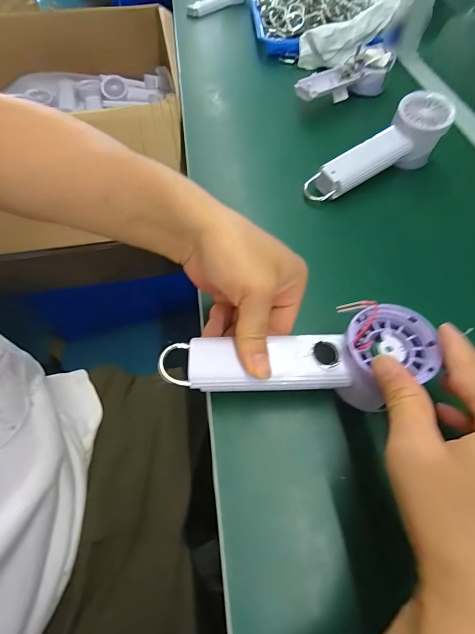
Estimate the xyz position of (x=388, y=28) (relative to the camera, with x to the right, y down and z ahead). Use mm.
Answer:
(258, -494, 572)

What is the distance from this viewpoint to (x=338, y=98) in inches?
20.23

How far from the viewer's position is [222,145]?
74.1 cm

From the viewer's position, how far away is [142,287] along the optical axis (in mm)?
954

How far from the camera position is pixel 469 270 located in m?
0.549

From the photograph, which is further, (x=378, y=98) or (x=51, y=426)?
(x=378, y=98)

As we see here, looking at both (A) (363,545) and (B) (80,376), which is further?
(B) (80,376)

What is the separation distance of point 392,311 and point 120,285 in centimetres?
82.9

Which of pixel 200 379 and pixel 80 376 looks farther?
pixel 80 376

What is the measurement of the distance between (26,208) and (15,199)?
11mm

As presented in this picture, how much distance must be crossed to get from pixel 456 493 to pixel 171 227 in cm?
22.8

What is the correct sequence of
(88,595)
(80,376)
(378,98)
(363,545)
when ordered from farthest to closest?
(378,98), (80,376), (88,595), (363,545)

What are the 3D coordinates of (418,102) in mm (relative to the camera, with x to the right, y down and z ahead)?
(213, -253, 394)

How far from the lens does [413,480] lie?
0.156m

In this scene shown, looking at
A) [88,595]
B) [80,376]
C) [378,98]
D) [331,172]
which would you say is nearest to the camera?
[88,595]

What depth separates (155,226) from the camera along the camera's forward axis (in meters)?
0.254

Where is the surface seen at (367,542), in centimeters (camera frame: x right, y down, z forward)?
(9.1, 15.8, 23.4)

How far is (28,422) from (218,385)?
0.196 meters

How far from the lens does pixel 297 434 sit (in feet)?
0.854

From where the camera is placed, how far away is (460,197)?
500mm

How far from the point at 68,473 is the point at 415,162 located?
52.3cm

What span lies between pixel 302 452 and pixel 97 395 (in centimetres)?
27.5

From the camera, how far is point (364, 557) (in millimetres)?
230
